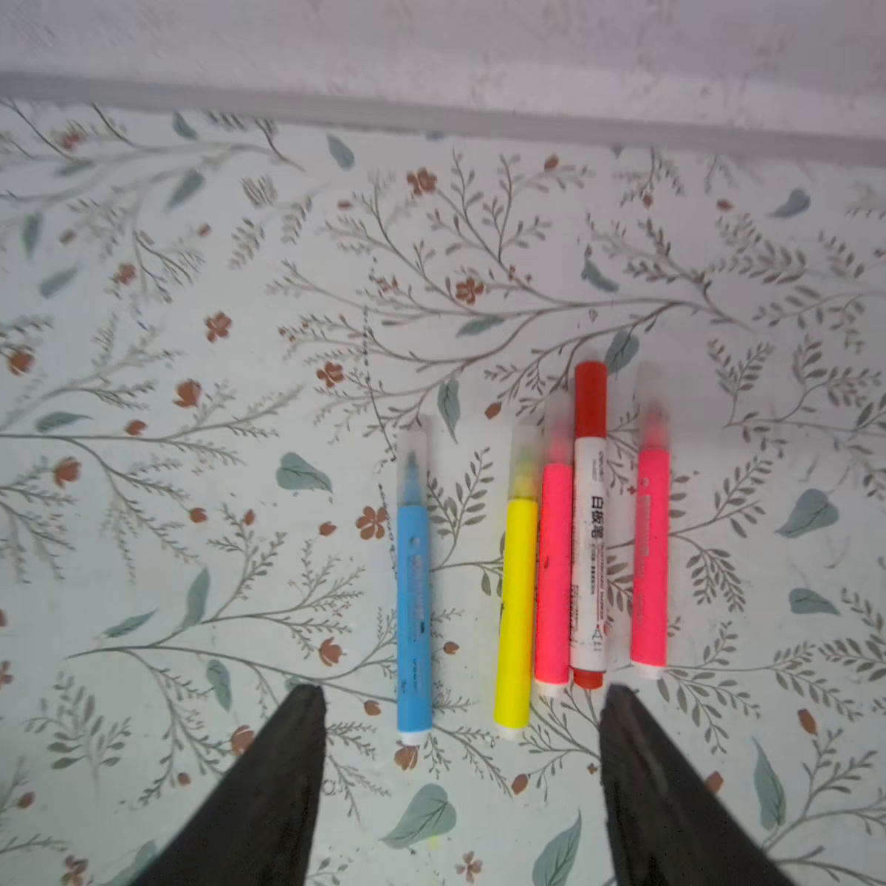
fingertips to the blue pen near (414, 599) under 8 centimetres? True or false?
false

distance from fingertips to the solid red cap in cm? Just the number.
18.1

Horizontally speaking, is the pink pen near (553, 567) right of the tool tip? True or false?
true

Depth of the yellow pen near (516, 606) from the viewer in cm? Just the number.
22.8

aligned with the yellow pen near (516, 606) within 5 centimetres? True or false?
false

Question for the scene: gripper goes 5 centimetres ahead in its facing direction — is the red-capped marker still beyond it? True or false?
true

Determine if the end effector, advanced 20 centimetres along its pointing direction, would still be short of the pink pen near (553, 567). True or false?
false

